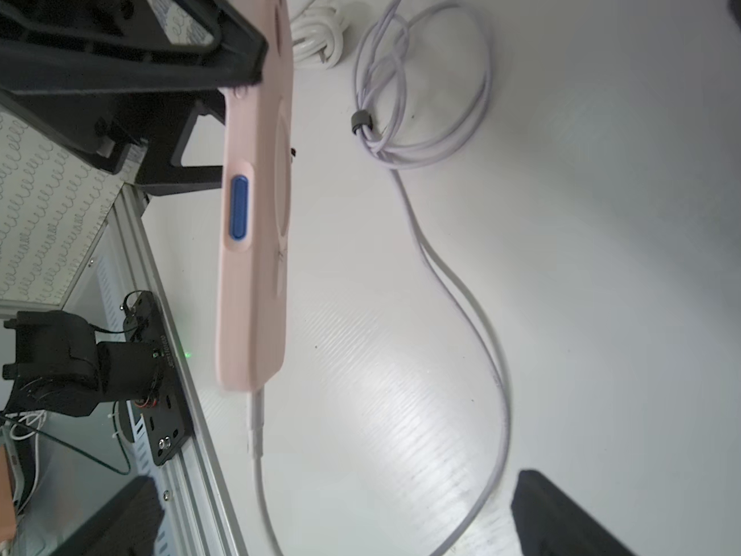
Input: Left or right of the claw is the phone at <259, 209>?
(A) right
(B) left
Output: (B)
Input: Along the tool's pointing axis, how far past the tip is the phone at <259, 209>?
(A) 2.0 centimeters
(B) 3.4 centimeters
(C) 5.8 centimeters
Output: (C)
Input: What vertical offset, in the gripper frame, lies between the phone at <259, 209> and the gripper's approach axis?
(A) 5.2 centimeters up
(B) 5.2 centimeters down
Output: (A)
